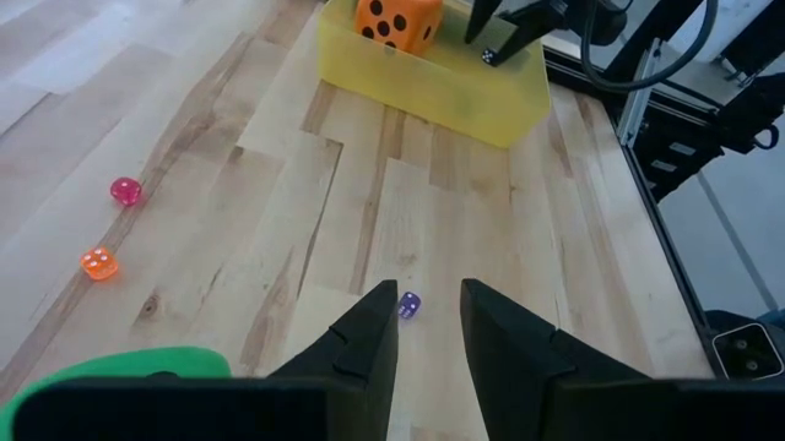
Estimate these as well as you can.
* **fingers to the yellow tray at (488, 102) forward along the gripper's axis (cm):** 33
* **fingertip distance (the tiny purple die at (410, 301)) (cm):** 18
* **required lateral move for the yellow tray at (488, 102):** right
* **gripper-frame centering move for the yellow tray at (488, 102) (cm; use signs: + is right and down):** 8, -3
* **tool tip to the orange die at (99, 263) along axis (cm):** 12
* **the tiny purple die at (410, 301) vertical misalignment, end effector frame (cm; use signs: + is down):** 9
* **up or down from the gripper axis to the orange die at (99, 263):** down
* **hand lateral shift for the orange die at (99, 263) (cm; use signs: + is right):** -19
